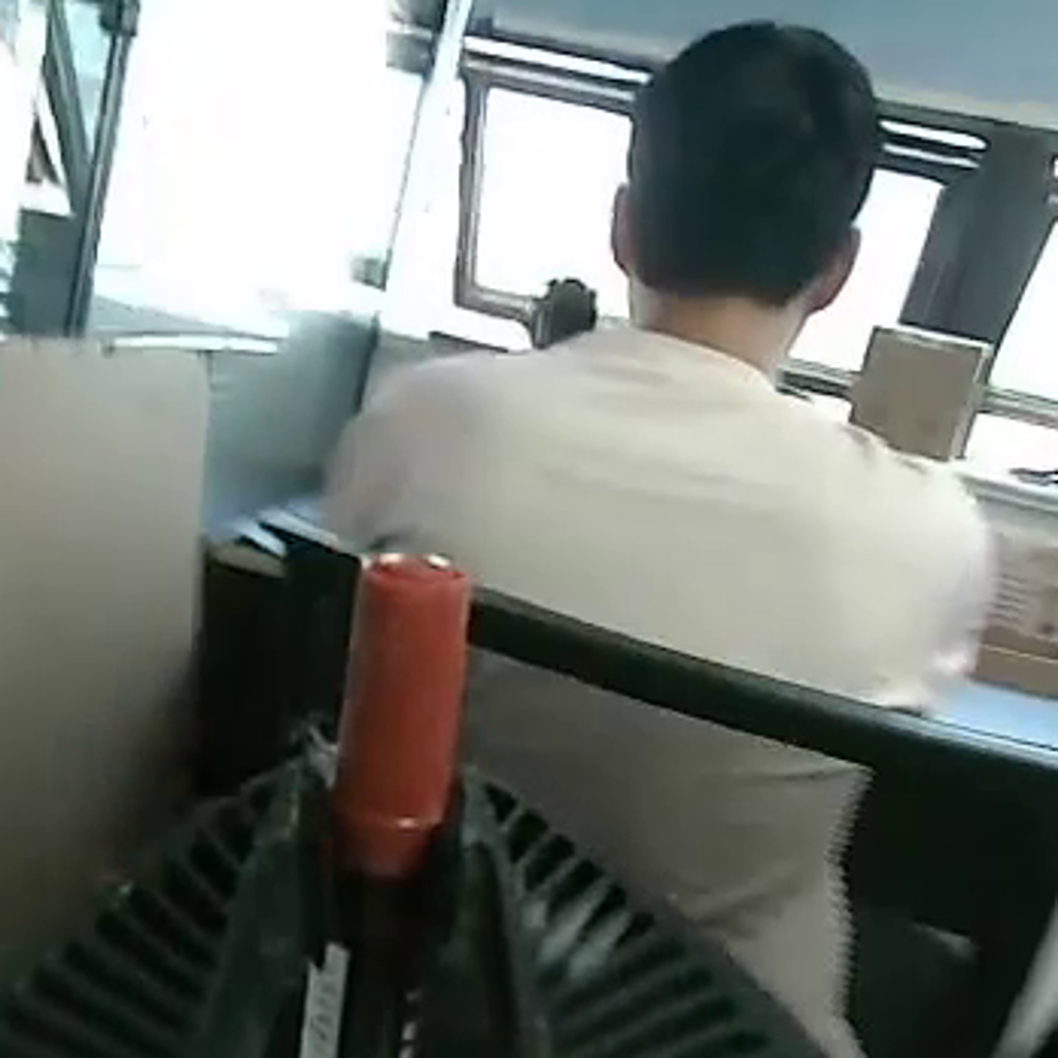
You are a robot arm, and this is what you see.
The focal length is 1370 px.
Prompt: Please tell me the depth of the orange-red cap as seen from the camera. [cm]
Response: Roughly 13.0 cm from the viewpoint.

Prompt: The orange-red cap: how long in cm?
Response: Best guess, 3.1 cm.

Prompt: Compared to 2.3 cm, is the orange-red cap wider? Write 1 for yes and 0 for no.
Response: 0

